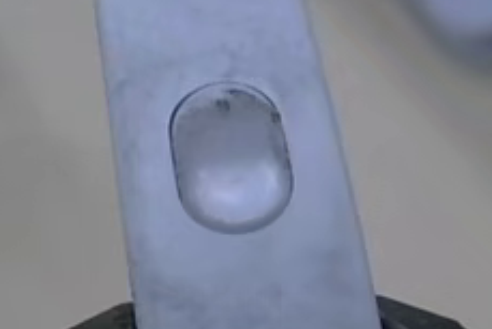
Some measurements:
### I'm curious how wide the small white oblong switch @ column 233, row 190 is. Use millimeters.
12

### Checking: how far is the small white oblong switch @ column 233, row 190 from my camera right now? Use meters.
0.088

